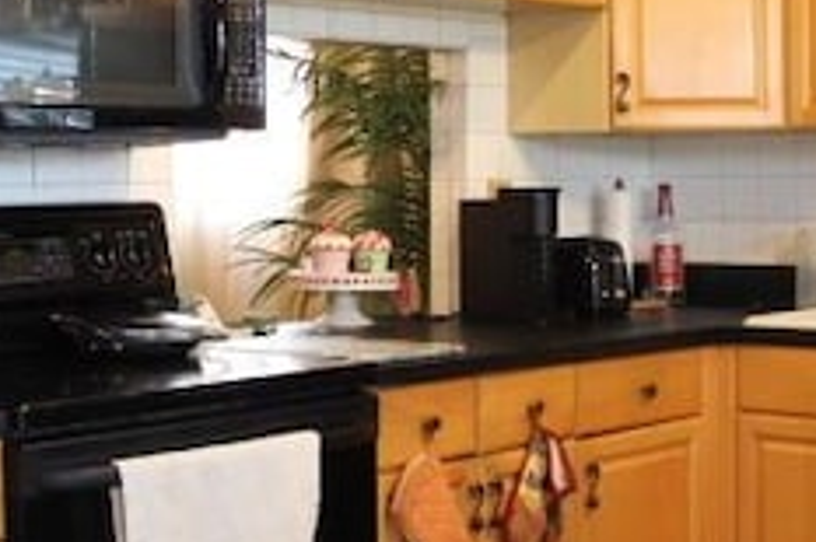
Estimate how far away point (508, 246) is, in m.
4.25
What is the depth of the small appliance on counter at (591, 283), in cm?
434.0
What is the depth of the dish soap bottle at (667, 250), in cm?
478.9
